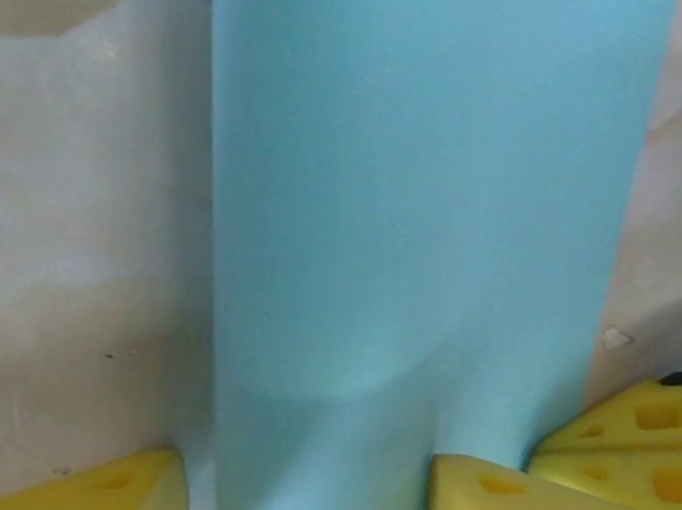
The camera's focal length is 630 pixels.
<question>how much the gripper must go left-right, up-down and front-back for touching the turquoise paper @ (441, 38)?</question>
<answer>right: 1.8 centimetres, up: 6.1 centimetres, forward: 2.0 centimetres</answer>
